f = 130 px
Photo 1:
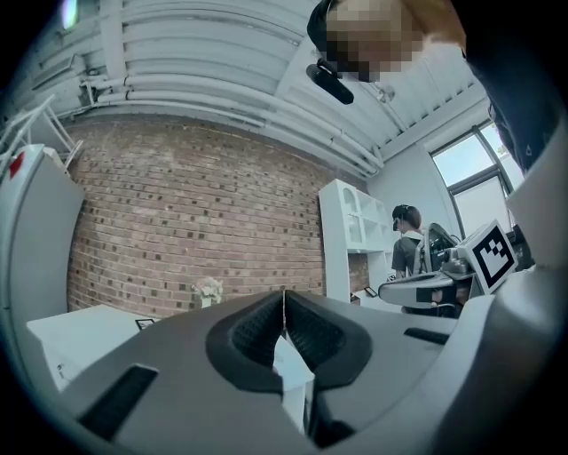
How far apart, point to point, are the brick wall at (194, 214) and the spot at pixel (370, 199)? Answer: 1.97 m.
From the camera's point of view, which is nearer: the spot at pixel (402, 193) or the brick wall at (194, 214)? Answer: The brick wall at (194, 214).
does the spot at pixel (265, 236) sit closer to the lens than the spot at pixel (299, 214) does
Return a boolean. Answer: True
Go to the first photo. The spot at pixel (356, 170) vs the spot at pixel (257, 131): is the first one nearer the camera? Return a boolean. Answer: False
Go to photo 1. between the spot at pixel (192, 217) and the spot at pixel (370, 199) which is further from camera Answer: The spot at pixel (370, 199).
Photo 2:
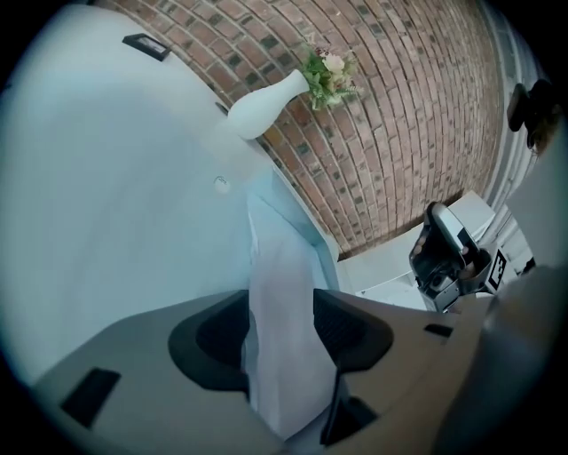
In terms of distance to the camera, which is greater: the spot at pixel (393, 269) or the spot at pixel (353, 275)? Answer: The spot at pixel (353, 275).
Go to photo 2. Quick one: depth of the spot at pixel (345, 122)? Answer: 0.39 m.
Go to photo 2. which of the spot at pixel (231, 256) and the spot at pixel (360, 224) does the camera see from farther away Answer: The spot at pixel (360, 224).
